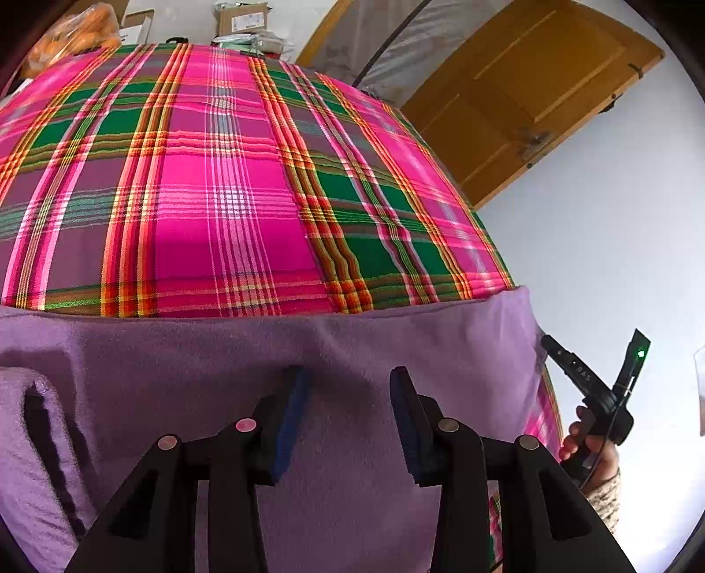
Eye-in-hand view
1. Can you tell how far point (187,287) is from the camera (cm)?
It's 12 cm away.
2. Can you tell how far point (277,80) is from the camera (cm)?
It's 28 cm away.
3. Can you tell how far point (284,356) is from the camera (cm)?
It's 12 cm away.
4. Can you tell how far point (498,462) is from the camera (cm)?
It's 6 cm away.
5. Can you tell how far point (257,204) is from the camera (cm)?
It's 16 cm away.
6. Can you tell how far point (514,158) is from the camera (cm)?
It's 86 cm away.
